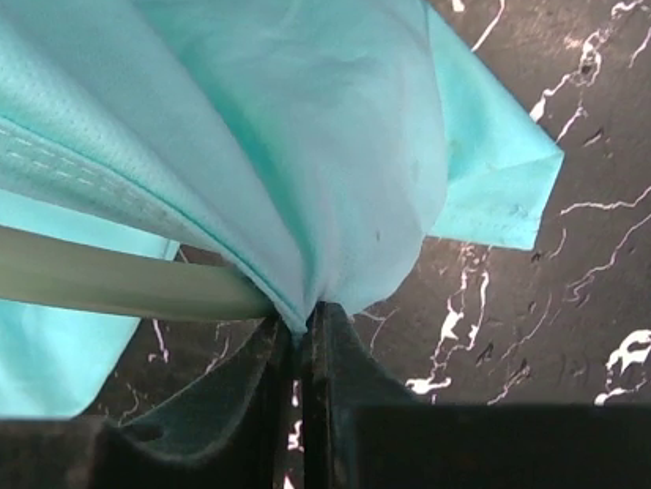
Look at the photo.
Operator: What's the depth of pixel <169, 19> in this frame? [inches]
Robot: The depth is 9.4 inches.
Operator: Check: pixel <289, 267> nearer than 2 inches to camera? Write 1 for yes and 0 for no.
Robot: 0
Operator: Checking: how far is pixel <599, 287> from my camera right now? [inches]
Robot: That's 11.6 inches.
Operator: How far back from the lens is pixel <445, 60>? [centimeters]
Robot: 25.6 centimeters.
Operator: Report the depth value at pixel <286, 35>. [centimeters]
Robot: Somewhere near 23.8 centimeters.
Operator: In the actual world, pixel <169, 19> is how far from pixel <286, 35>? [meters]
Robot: Approximately 0.045 meters.
